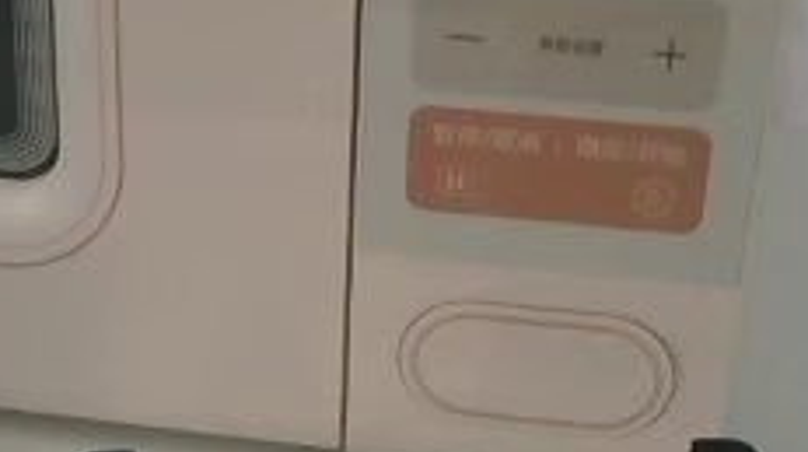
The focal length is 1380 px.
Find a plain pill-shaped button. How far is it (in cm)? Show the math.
Pixel: (543, 366)
Endpoints: (399, 352), (678, 380)
Apparent size = √((678 - 399)² + (380 - 352)²) = 280 px
True size ≈ 5.8 cm
Depth = focal length · true size / apparent size = 1380 · 5.8 / 280 = 28.6 cm
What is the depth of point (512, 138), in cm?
27.2
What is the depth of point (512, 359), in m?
0.289
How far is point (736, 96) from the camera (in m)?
0.262
